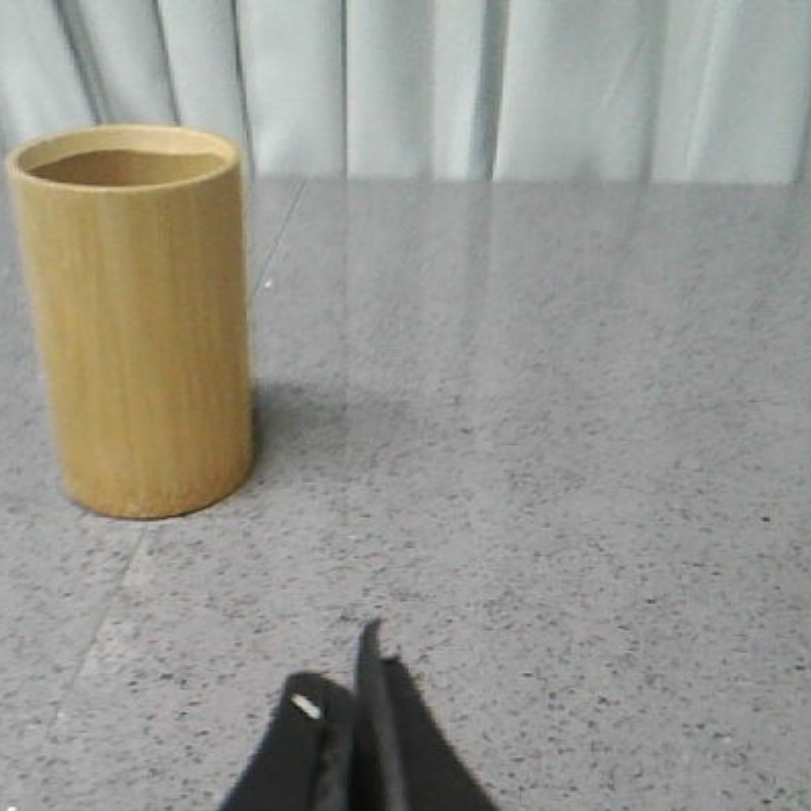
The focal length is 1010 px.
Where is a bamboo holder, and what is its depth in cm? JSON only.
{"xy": [128, 210], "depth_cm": 32.7}
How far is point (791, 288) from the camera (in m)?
0.574
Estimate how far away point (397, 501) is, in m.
0.401
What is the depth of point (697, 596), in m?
0.349
